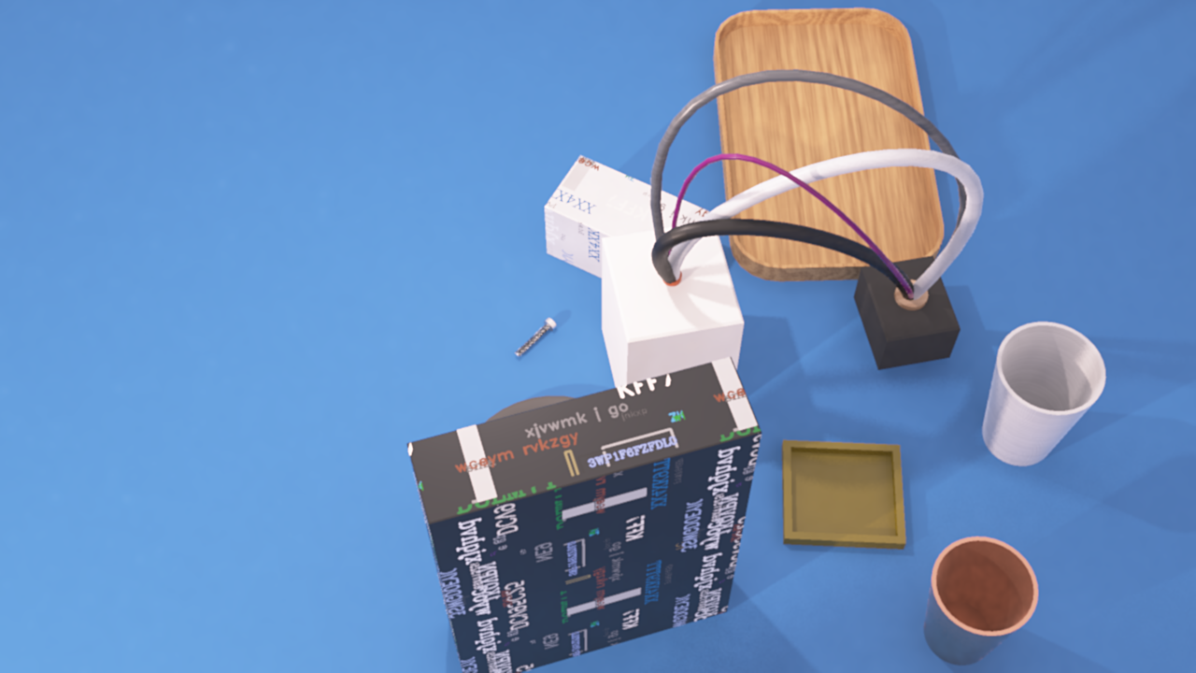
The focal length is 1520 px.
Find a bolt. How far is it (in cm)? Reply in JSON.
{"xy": [536, 336], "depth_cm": 131.3}
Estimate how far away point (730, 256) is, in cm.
136.6
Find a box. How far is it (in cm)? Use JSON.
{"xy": [590, 517], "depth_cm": 96.2}
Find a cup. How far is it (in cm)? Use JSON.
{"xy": [977, 599], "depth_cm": 117.9}
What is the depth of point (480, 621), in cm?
105.3
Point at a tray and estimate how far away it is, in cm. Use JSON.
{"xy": [843, 494], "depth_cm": 124.0}
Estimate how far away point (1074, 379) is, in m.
1.218
